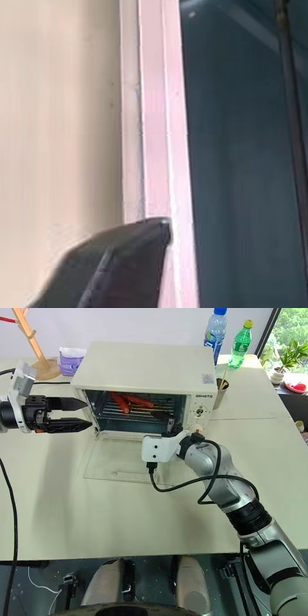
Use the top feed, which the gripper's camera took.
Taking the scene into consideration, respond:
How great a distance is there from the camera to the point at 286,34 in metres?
0.293

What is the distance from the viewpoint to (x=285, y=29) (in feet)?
0.959

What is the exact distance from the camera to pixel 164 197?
0.160m

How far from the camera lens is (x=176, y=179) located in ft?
0.543

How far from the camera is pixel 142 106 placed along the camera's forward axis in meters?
0.167

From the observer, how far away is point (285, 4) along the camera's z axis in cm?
28.2

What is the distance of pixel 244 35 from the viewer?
0.987ft
